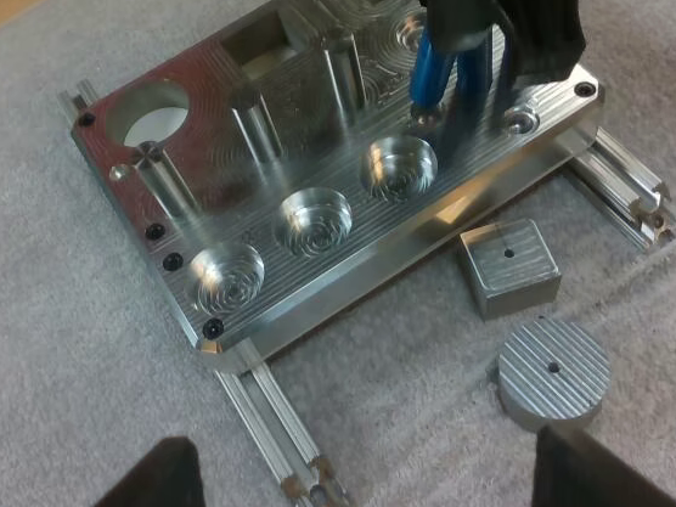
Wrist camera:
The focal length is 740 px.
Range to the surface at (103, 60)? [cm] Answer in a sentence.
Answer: The distance from the camera to the surface at (103, 60) is 53.9 cm.
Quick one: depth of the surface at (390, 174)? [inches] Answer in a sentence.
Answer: The camera is separated from the surface at (390, 174) by 14.9 in.
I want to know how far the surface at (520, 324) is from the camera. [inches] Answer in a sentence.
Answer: The range from the camera to the surface at (520, 324) is 15.2 in.
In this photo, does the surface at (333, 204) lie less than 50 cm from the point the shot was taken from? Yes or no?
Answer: yes
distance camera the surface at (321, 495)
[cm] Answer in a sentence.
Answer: In camera coordinates, the surface at (321, 495) has a depth of 35.2 cm.
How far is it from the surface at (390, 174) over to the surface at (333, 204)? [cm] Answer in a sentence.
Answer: The surface at (390, 174) and the surface at (333, 204) sit about 3.3 cm from each other.
